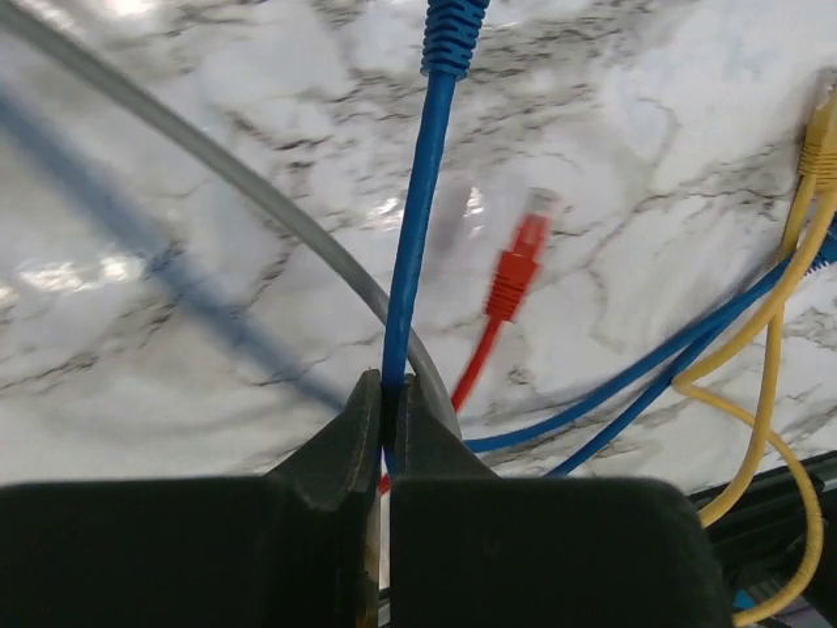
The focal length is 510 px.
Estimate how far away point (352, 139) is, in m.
0.167
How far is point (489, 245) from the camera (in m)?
0.199
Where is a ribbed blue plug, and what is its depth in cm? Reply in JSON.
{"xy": [454, 20], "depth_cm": 10.3}
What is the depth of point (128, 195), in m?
0.156
